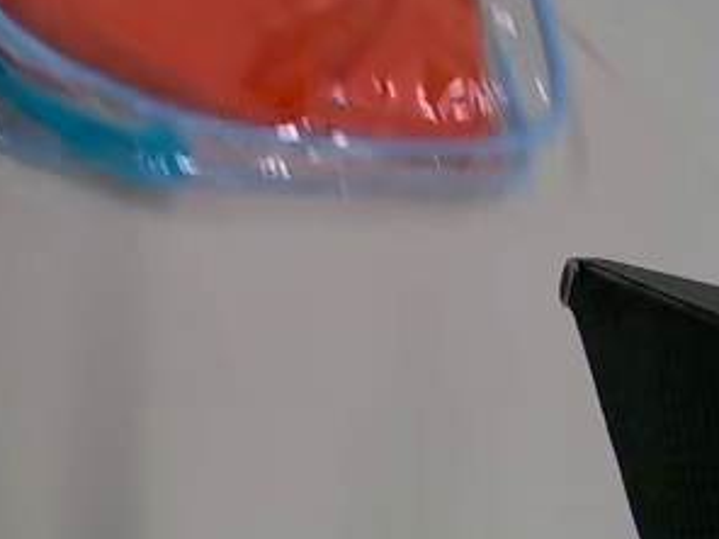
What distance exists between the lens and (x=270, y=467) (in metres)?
0.234

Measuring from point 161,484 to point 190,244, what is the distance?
0.068 m

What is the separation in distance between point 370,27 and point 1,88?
0.381 ft

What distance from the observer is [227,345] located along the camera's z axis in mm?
248

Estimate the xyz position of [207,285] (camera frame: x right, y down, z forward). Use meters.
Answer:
(-0.041, 0.004, 0.255)

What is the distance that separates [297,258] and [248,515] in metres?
0.075

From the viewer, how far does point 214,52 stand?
27.4 centimetres

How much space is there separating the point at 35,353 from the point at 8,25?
87 millimetres

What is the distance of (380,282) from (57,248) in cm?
9.0

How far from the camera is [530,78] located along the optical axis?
1.112 ft

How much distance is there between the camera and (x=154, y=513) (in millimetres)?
218

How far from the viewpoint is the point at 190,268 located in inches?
10.07

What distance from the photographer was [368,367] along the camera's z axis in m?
0.258

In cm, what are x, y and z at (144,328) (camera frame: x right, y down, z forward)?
(-5.5, 1.5, 24.2)

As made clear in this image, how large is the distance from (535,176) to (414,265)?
6.0cm

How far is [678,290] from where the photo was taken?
92mm

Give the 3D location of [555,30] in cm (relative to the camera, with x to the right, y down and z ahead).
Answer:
(6.8, -8.5, 34.8)

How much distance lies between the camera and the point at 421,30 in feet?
1.001
